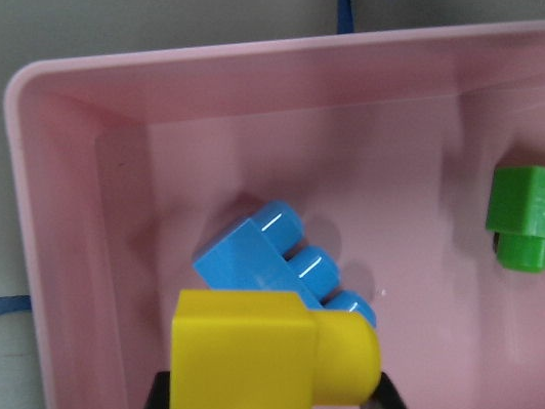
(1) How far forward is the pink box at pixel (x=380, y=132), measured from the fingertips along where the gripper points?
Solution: Around 13.2 cm.
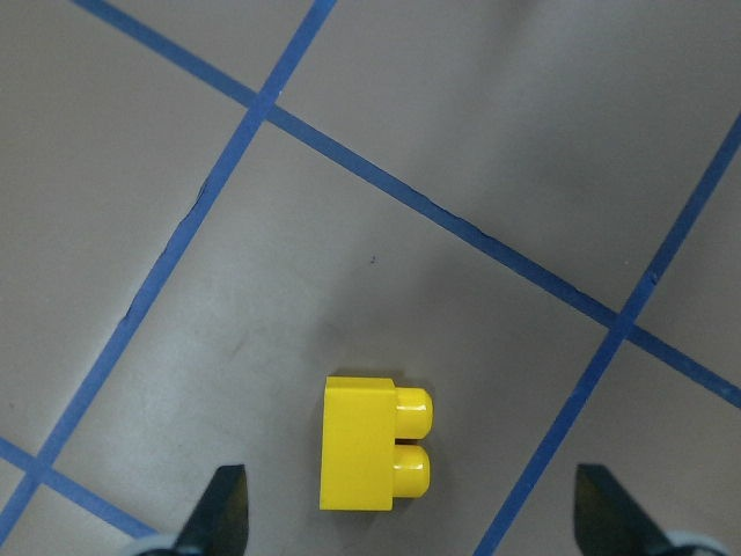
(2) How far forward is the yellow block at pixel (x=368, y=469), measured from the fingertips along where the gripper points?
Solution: Around 10.9 cm.
